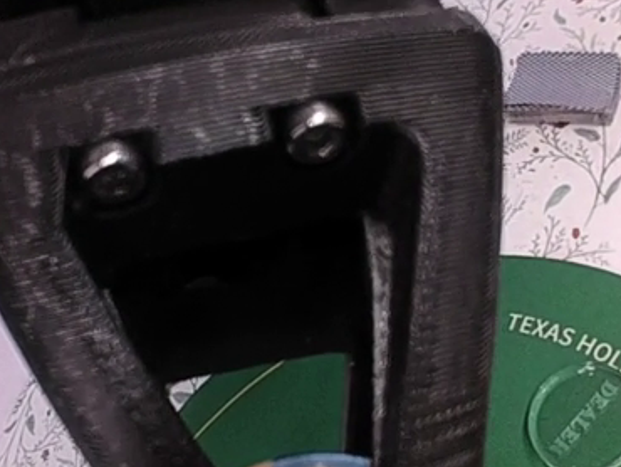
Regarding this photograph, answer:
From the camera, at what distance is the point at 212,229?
6.4cm

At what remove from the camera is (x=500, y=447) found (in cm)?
27.7

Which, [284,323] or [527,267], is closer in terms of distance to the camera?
[284,323]

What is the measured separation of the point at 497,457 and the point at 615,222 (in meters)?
0.162

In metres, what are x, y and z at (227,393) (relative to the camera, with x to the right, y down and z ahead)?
(-0.062, 0.119, 0.411)

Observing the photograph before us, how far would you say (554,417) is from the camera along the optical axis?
26.8 cm

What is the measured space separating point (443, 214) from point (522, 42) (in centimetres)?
49.7

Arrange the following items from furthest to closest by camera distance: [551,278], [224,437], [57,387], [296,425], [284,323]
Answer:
[224,437] → [296,425] → [551,278] → [284,323] → [57,387]

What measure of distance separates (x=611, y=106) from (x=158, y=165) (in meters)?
0.397

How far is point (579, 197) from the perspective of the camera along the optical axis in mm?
349

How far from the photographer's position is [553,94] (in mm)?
387

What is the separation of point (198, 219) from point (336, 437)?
1.000ft

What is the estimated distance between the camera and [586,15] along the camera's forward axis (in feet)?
1.501

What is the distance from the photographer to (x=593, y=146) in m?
0.368

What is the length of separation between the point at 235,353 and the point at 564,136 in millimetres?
367

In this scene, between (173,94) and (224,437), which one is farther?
(224,437)

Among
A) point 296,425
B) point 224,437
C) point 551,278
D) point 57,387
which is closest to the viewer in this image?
point 57,387

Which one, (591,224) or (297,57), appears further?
(591,224)

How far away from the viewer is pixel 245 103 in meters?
0.055

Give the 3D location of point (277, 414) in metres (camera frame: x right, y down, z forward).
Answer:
(-0.022, 0.122, 0.375)

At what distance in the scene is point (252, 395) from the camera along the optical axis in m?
0.398

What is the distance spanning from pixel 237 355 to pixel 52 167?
0.052 m

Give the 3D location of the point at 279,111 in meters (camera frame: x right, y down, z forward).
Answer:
(-0.003, -0.012, 0.057)
